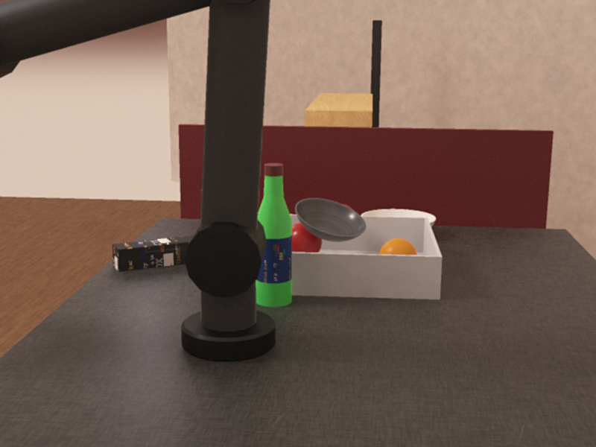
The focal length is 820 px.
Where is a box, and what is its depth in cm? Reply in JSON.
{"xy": [150, 253], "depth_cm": 155.5}
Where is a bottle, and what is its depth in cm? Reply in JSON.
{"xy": [277, 242], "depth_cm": 132.4}
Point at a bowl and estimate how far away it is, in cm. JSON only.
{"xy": [329, 220], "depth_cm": 162.1}
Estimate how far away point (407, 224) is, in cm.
166.5
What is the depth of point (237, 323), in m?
1.140
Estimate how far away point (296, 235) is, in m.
1.576
